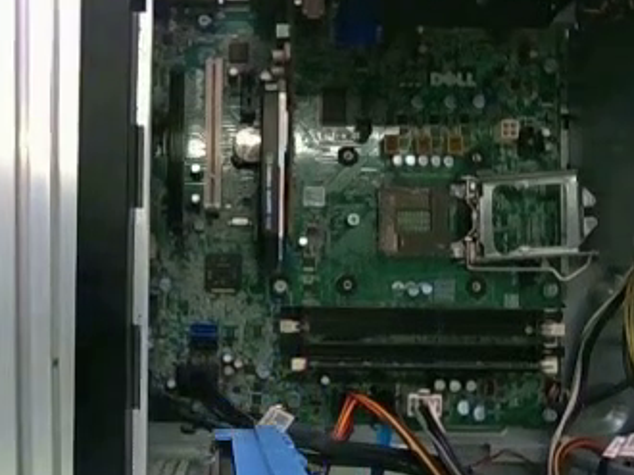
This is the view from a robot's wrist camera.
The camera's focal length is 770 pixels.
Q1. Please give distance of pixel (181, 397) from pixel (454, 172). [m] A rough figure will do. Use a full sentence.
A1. Pixel (454, 172) lies at a distance from pixel (181, 397) of about 0.20 metres.

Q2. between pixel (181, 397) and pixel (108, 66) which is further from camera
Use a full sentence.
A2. Of pixel (181, 397) and pixel (108, 66), the one with the larger depth is pixel (181, 397).

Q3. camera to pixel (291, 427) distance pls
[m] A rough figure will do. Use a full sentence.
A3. In this image, the depth of pixel (291, 427) is roughly 0.37 metres.

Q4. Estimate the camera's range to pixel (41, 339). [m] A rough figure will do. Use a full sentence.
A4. The z-distance from the camera to pixel (41, 339) is 0.44 metres.

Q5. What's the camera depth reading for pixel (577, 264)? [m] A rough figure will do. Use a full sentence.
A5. Pixel (577, 264) lies at roughly 0.46 metres from the camera.

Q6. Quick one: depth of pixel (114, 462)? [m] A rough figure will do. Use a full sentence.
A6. The depth at pixel (114, 462) is 0.27 metres.

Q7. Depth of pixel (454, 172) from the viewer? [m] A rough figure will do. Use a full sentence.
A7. The camera sees pixel (454, 172) at a depth of 0.46 metres.

